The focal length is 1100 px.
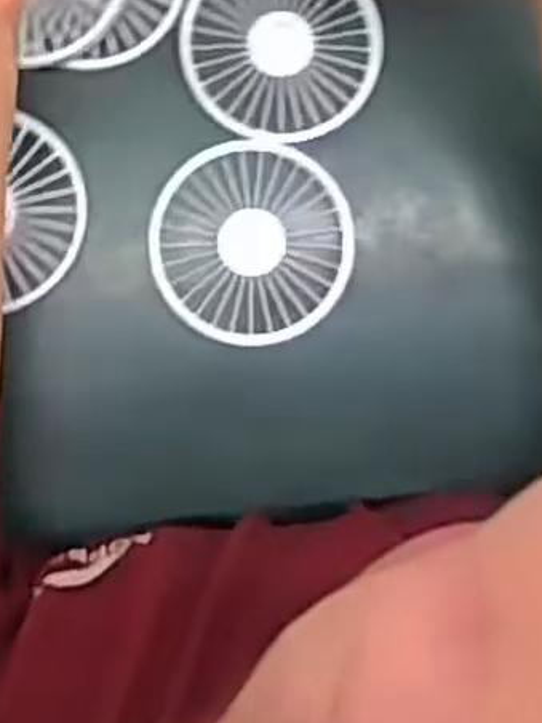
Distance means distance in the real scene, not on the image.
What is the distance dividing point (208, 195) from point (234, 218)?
0.050 ft

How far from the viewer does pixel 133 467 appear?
0.480 metres

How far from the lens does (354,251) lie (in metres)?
0.496

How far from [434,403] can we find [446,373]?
15 millimetres

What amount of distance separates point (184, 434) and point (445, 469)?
4.44 inches

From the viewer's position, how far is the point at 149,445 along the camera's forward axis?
48.1 cm

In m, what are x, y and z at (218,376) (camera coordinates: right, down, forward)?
(-0.023, 0.006, 0.485)

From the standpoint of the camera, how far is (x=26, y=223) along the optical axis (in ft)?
1.557

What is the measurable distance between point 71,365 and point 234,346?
7.1 centimetres

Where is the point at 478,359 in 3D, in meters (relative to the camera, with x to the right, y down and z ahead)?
(0.091, -0.002, 0.494)

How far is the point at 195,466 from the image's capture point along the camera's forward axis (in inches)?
18.94

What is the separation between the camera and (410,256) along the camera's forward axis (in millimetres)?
500

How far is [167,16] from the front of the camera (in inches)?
18.76

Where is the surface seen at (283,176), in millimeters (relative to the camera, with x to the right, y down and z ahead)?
(6, -82, 490)

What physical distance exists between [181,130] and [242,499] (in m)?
0.162

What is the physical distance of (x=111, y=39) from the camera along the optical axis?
47.5 centimetres

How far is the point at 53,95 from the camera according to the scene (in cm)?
47.6

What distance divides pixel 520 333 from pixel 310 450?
10.6 cm
